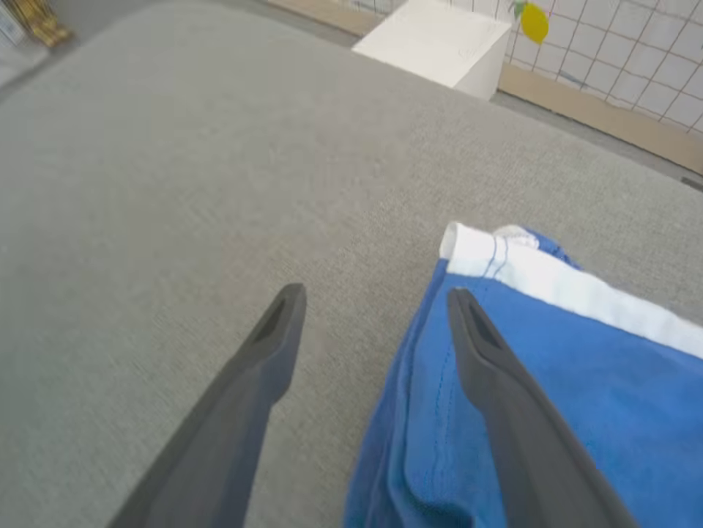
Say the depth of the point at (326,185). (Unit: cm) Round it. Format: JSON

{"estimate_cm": 24}

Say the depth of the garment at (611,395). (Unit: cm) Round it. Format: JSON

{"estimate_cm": 15}

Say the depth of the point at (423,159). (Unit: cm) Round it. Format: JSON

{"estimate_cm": 25}

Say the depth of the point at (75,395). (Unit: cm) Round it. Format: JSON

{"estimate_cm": 20}

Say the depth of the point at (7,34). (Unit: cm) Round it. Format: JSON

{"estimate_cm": 101}

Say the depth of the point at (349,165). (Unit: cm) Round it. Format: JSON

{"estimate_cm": 25}

